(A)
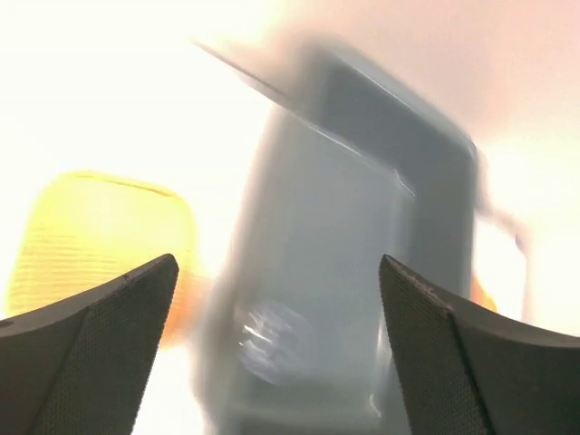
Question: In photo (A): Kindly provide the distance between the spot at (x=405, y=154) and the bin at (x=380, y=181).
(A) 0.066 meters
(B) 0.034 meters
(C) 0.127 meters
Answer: (A)

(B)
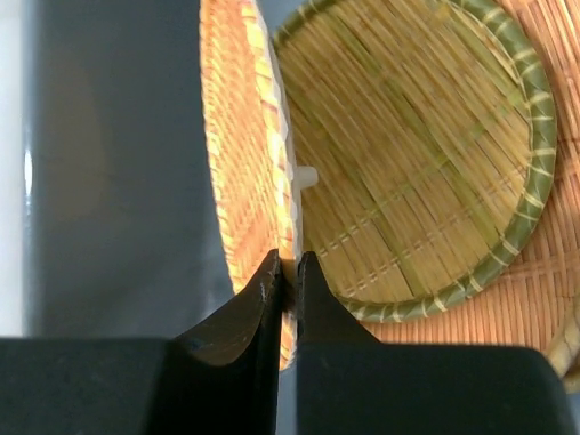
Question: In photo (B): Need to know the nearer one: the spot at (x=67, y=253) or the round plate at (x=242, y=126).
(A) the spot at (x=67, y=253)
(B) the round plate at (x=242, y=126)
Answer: (B)

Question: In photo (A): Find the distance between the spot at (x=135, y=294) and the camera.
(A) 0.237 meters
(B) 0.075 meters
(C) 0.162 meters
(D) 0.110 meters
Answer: (D)

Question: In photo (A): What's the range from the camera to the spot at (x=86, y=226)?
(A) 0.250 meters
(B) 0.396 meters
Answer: (B)

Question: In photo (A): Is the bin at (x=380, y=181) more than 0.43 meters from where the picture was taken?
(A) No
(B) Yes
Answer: (B)

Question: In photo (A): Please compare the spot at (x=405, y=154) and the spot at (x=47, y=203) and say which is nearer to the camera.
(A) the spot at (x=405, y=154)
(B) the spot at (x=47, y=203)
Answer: (B)

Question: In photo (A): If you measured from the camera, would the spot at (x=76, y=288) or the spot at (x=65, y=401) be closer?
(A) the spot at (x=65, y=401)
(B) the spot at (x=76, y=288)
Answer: (A)

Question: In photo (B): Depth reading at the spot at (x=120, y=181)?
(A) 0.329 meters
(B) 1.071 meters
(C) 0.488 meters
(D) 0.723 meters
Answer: (A)

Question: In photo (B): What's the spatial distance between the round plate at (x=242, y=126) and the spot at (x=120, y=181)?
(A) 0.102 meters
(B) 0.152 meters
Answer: (B)

